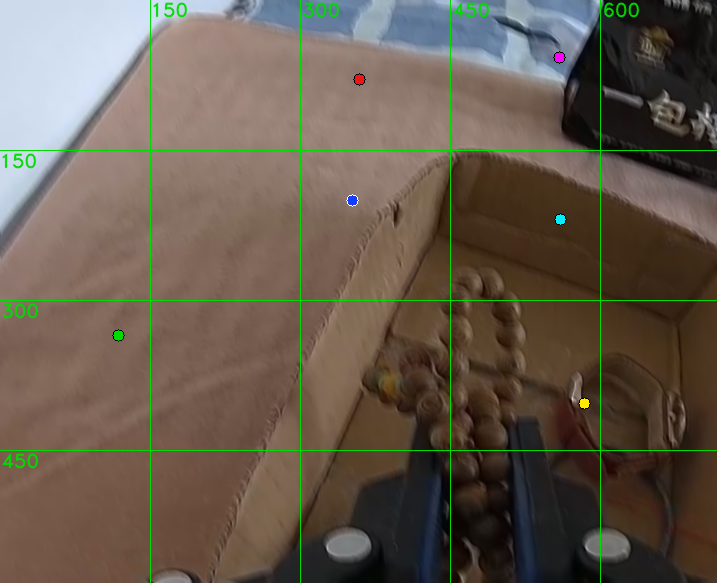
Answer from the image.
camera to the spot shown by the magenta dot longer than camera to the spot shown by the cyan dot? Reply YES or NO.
YES
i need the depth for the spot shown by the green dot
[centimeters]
27.0
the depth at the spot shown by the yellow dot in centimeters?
25.6
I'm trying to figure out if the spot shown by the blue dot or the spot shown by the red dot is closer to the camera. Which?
spot shown by the blue dot
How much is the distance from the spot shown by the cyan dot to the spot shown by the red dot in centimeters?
21.9
